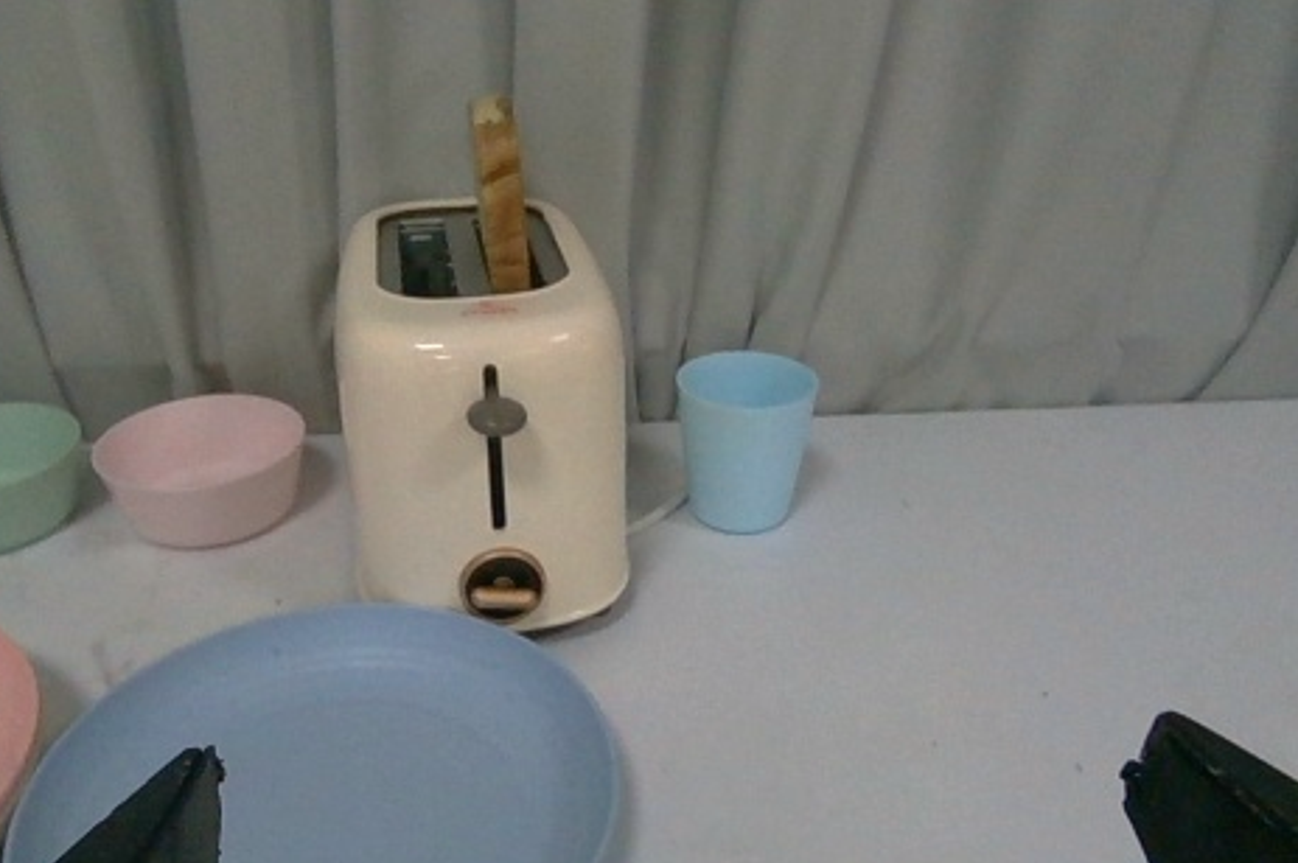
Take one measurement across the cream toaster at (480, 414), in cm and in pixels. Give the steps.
Real span ≈ 12.6 cm
Endpoints: (344, 417), (624, 412)
Span in the image = √((624 - 344)² + (417 - 412)²) = 280 px
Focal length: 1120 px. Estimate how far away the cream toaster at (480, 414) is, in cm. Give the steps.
Depth = focal length · real span / span in the image = 1120 · 12.6 / 280 = 50.4 cm
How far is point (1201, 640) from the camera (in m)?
0.545
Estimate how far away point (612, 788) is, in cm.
42.5
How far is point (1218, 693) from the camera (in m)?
0.510
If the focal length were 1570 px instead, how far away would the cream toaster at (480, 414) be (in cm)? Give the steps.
Depth = focal length · real span / span in the image = 1570 · 12.6 / 280 = 70.7 cm
